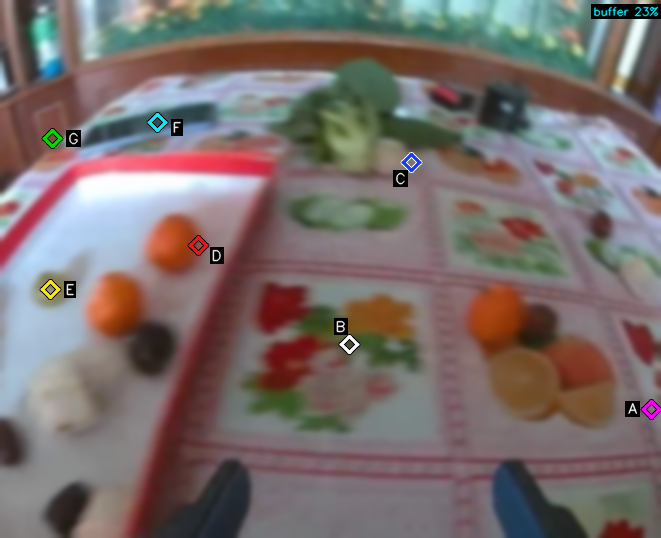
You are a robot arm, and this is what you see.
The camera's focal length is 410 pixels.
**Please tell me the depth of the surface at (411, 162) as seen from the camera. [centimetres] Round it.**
37 centimeters

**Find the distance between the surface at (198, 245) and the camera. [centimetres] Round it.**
24 centimeters

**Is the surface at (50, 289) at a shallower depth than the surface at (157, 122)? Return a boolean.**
true

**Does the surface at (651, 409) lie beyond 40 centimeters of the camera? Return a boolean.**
false

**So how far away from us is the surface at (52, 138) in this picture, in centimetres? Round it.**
115 centimeters

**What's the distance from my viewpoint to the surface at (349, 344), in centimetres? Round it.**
21 centimeters

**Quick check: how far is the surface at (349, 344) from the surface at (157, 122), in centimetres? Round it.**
38 centimeters

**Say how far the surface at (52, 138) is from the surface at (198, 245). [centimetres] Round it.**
139 centimeters

